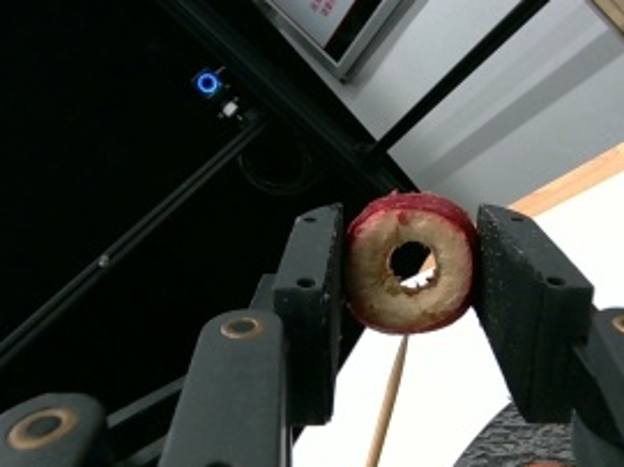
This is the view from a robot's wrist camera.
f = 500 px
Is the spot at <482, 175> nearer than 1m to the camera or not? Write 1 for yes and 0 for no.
0
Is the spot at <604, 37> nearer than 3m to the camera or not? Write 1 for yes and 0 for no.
1
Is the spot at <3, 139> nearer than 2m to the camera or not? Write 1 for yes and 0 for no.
1
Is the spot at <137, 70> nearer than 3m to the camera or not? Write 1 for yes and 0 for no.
1
